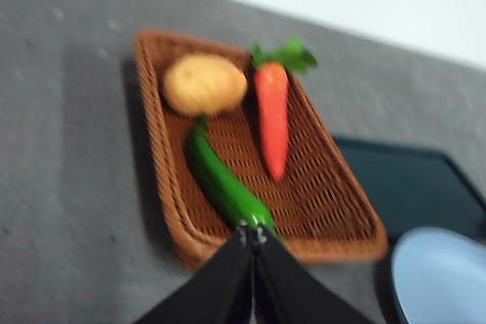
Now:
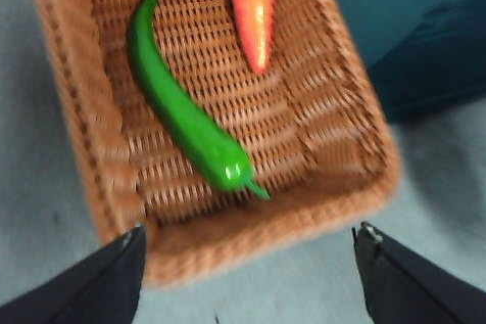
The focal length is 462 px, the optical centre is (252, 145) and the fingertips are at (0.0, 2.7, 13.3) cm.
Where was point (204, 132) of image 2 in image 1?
[240, 189]
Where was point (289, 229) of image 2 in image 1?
[305, 247]
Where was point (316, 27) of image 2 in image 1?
[319, 150]
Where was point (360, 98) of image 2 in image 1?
[353, 188]
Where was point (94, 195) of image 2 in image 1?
[167, 192]
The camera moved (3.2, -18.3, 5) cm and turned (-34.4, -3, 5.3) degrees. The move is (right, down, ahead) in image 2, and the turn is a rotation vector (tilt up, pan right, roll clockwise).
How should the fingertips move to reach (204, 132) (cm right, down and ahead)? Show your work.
Match in image 1: (240, 189)
Lens distortion: small
Without the rotation = (240, 189) rotated by (34.4, 3, -5.3) degrees = (255, -110)
Shift in y = -110 - 132 = -242 px
Pixels from centre = -110 - 145 = -255 px
Depth = (focal length * move down - pixels from centre * move ahead) / shift = (462 * (-18.3) - (-255) * 5) / (-242) = (-8454.6 - (-1275)) / (-242) = -7179.6 / (-242) = 29.7 cm
Right of the camera = (x - centre x) * depth / focal length = (204 - 252) * 29.7 / 462 = -3.1 cm
Down from the camera = (y - centre y) * depth / focal length = (132 - 145) * 29.7 / 462 = -0.8 cm
From the fingertips = (right, down, depth) - fingertips = (-3.1, -0.8, 29.7) - (0.0, 2.7, 13.3) = (-3.1, -3.5, 16.4) cm
Between the fingers? no
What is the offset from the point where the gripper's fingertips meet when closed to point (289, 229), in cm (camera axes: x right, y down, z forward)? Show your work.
Match in image 1: (305, 247)
Lens distortion: small
Without the rotation = (305, 247) rotated by (34.4, 3, -5.3) degrees = (330, -48)
Shift in y = -48 - 229 = -277 px
Pixels from centre = -48 - 145 = -193 px
Depth = (focal length * move down - pixels from centre * move ahead) / shift = (462 * (-18.3) - (-193) * 5) / (-277) = (-8454.6 - (-965)) / (-277) = -7489.6 / (-277) = 27.0 cm
Right of the camera = (x - centre x) * depth / focal length = (289 - 252) * 27.0 / 462 = 2.2 cm
Down from the camera = (y - centre y) * depth / focal length = (229 - 145) * 27.0 / 462 = 4.9 cm
From the fingertips = (right, down, depth) - fingertips = (2.2, 4.9, 27.0) - (0.0, 2.7, 13.3) = (2.2, 2.2, 13.7) cm
Between the fingers? no
